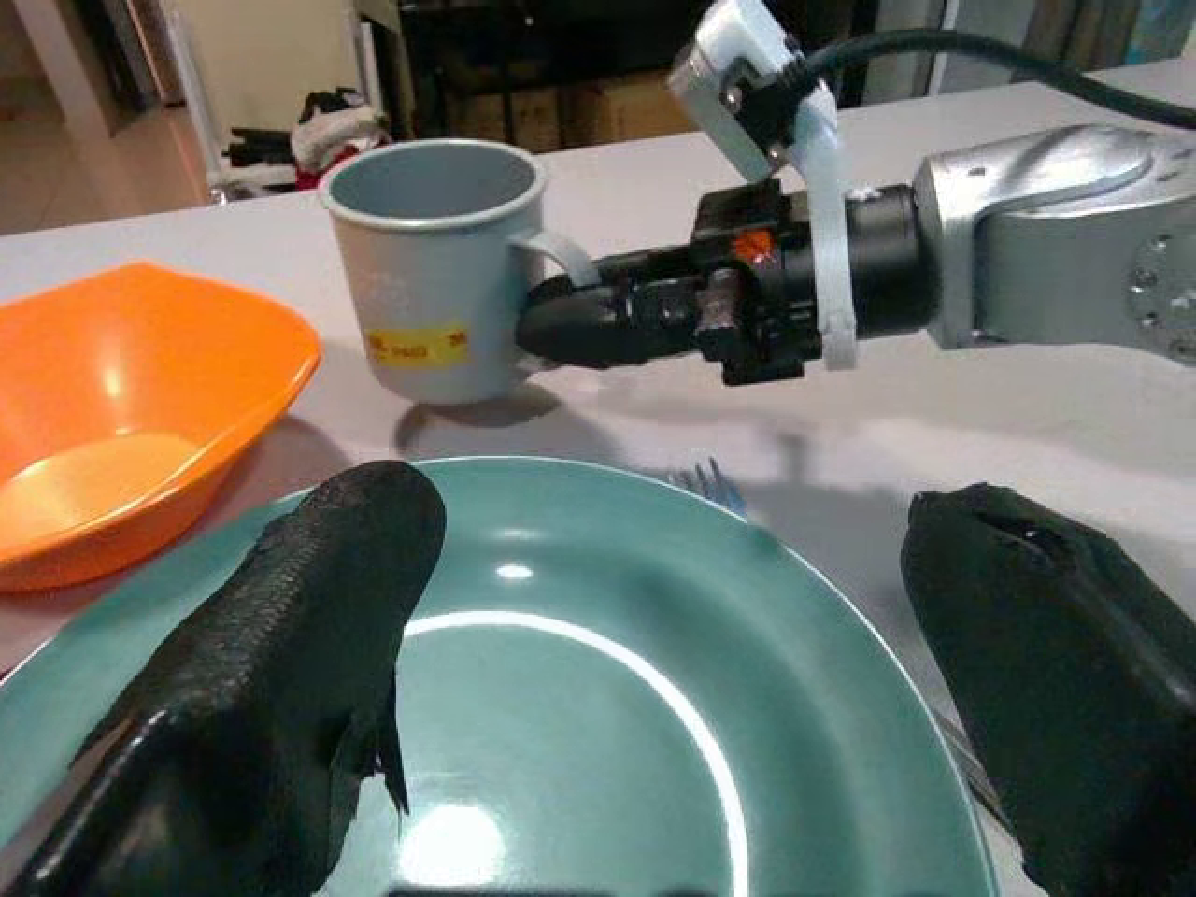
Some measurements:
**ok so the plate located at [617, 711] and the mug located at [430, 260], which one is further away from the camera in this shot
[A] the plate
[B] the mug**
B

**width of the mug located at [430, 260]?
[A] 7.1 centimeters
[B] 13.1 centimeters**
A

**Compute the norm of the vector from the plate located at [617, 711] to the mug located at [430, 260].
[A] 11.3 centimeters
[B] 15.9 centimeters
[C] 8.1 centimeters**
B

